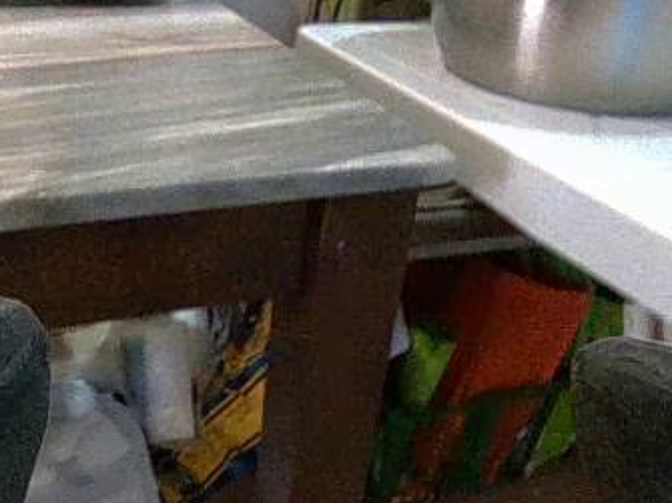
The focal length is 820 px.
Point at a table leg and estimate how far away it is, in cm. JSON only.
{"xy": [327, 349], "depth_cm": 50.2}
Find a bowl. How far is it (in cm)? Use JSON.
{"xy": [604, 15], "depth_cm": 50.4}
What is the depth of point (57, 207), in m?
0.363
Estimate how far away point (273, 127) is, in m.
0.458
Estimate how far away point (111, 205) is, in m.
0.372
